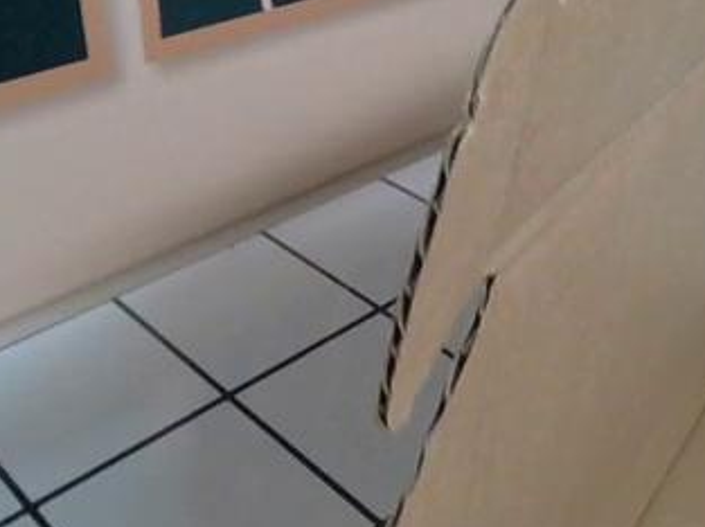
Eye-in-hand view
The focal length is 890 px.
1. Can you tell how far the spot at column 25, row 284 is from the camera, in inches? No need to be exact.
~18 in
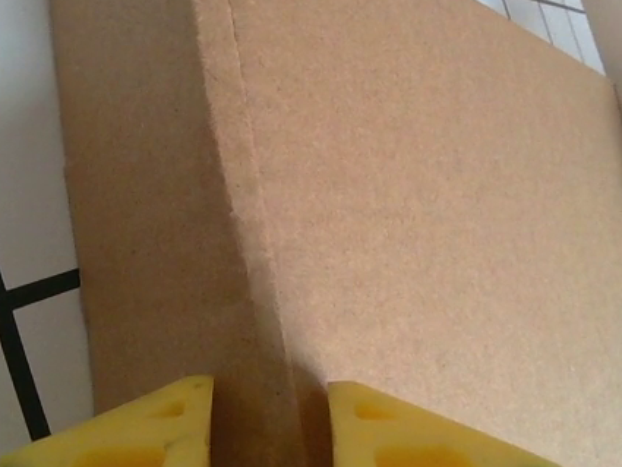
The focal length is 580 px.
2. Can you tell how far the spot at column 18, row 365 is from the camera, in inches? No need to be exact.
~4 in
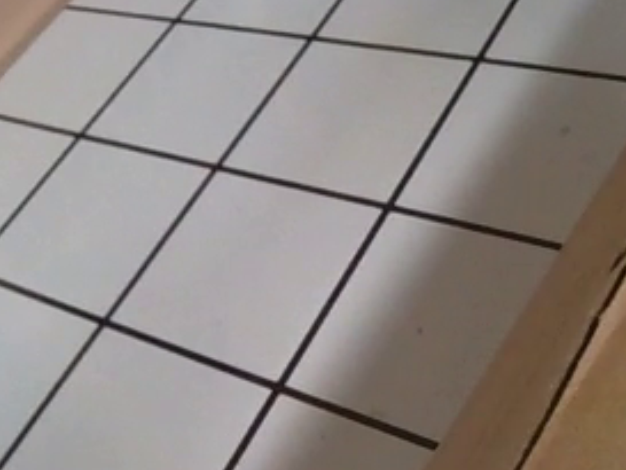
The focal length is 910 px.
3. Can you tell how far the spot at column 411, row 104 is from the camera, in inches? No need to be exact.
~18 in
